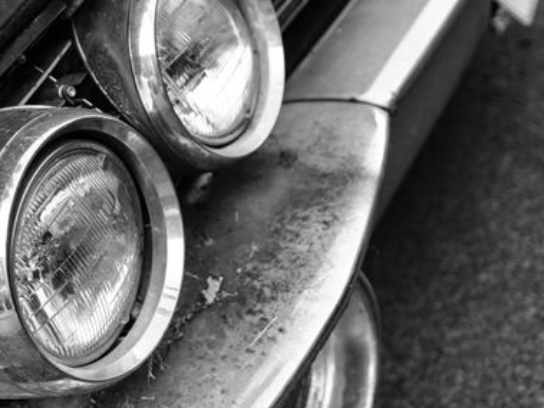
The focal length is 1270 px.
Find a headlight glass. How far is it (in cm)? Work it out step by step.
Pixel: (76, 250)
Opposite edges: (71, 362), (85, 141)
Apparent size = √((85 − 71)² + (362 − 141)²) = 221 px
Real size ≈ 15.7 cm
Distance from the camera = focal length × real size / apparent size = 1270 × 15.7 / 221 = 90.2 cm
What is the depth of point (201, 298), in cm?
98.8
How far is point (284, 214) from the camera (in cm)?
102.3
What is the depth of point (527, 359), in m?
1.25
